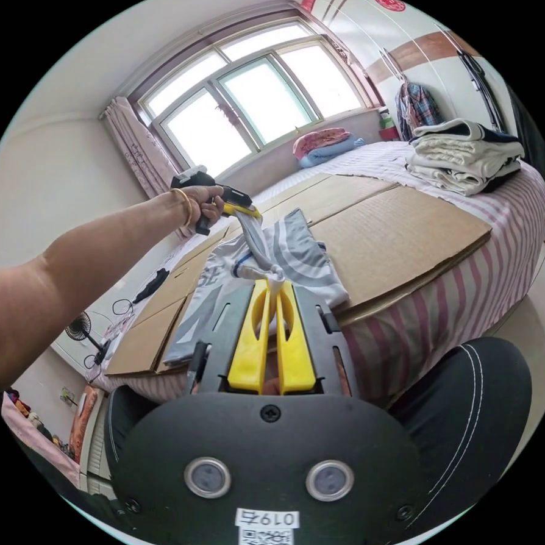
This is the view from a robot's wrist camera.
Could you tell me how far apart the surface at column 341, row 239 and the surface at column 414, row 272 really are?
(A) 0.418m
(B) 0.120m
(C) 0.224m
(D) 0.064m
(C) 0.224m
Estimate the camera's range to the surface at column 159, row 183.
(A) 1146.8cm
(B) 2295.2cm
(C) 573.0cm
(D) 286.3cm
(D) 286.3cm
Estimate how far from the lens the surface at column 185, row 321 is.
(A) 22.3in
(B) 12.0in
(A) 22.3in
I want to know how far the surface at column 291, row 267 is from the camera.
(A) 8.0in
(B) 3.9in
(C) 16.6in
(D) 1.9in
(C) 16.6in
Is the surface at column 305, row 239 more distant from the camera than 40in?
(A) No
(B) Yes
(A) No
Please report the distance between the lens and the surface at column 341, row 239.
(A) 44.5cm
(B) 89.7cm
(A) 44.5cm
